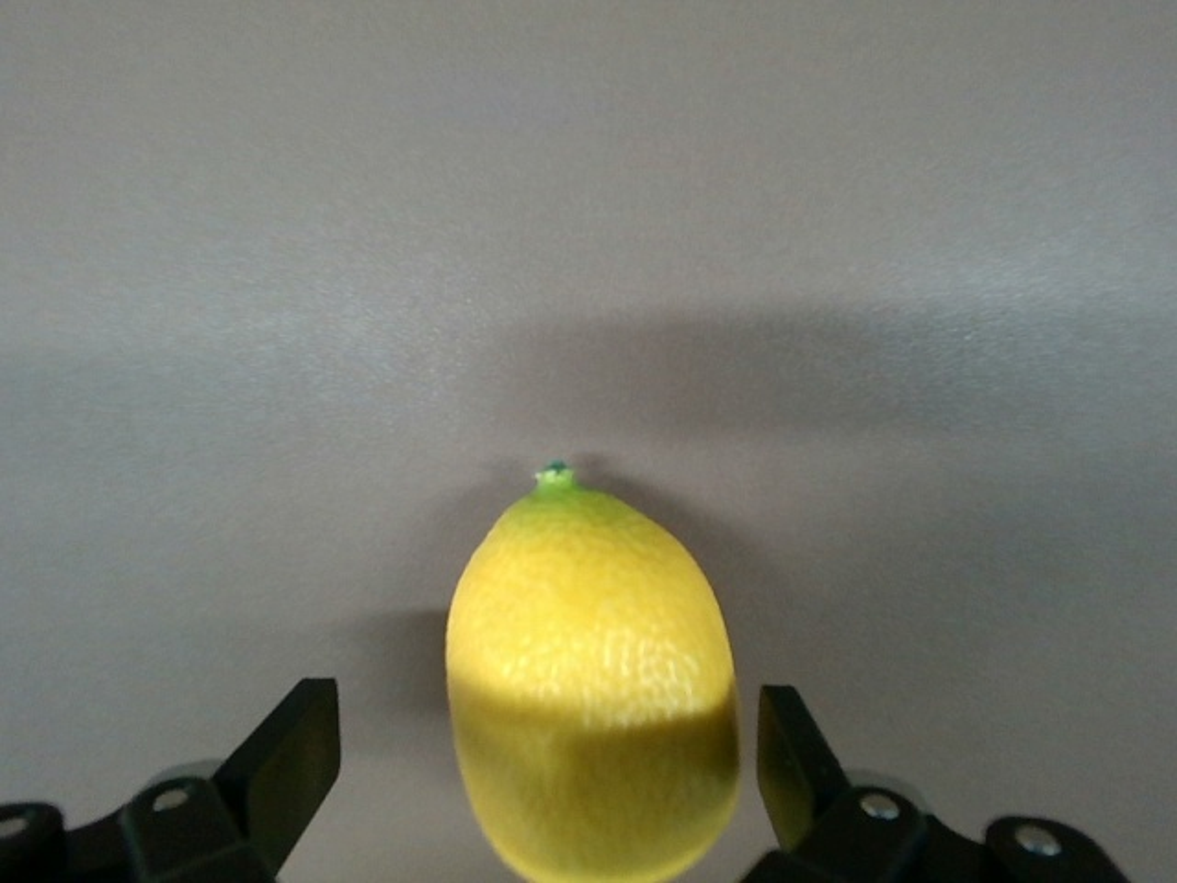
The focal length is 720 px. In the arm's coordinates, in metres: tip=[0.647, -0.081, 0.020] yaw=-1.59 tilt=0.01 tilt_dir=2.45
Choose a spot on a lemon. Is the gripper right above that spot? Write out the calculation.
Lemon: at (591, 672)
Where the gripper would land: (549, 718)
Error right in the picture ≈ 0.011 m
Error up in the picture ≈ 0.025 m
Picture right, in the arm's axes = (cos(yaw), sin(yaw)) = (cos(-1.59), sin(-1.59)) = (-0.019, -1.000)
Picture up, in the arm's axes = (-sin(yaw), cos(yaw)) = (1.000, -0.019)
Move = error right * picture right + error up * picture up = 0.011 * (-0.019, -1.000) + 0.025 * (1.000, -0.019) = (0.025, -0.011) m
Goal = tip + move = (0.647, -0.081) + (0.025, -0.011) = (0.672, -0.092) m
Distance to move = sqrt(0.025^2 + (-0.011)^2) = 0.027 m
Lined up (within 0.02 m)? 0.027 >= 0.02, so no
